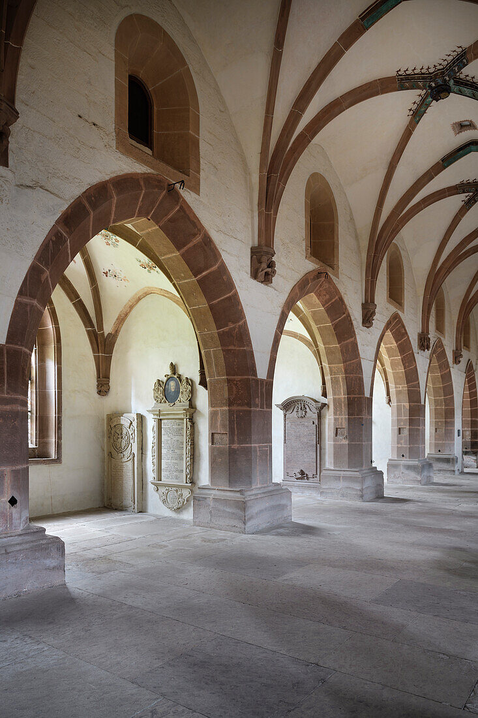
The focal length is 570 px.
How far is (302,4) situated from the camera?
6.07 metres

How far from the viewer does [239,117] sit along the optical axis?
22.5ft

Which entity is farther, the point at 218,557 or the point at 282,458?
the point at 282,458

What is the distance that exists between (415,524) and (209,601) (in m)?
4.05

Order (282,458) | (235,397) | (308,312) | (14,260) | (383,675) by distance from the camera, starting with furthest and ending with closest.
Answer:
(282,458) > (308,312) > (235,397) > (14,260) > (383,675)

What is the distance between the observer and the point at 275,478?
1221 cm

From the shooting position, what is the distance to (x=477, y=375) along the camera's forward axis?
21.2 m

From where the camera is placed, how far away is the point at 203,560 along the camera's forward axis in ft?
16.6

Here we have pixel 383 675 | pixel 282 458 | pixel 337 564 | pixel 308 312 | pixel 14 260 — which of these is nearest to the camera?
pixel 383 675

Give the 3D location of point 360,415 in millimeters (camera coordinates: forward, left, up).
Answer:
(9914, -2106, -974)

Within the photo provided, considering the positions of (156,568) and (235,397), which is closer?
(156,568)

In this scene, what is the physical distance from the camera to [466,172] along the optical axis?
10.7 meters

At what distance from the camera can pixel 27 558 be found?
4.02 meters

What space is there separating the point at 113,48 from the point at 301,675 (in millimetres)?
5156

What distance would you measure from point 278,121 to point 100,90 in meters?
2.58

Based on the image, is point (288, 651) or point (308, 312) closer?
point (288, 651)

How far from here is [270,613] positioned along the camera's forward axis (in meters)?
3.65

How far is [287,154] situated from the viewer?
7.17m

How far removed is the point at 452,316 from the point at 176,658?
52.6ft

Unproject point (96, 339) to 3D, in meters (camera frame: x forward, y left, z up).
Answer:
(10.58, 2.63, 0.37)

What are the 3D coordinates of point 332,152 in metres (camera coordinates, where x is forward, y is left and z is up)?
(9.12, -1.49, 3.28)

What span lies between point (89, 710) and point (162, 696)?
1.06 ft

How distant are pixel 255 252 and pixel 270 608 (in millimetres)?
4385
